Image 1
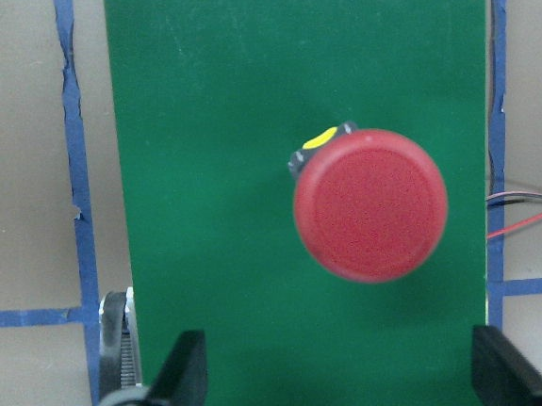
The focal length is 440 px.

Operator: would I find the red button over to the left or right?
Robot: Right.
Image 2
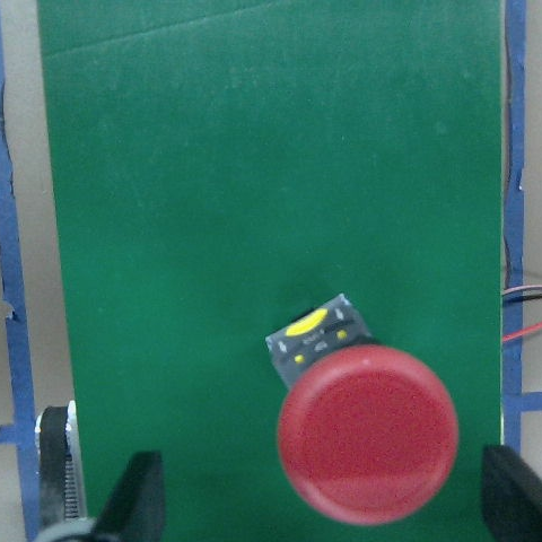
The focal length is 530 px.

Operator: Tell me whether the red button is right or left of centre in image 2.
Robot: Right.
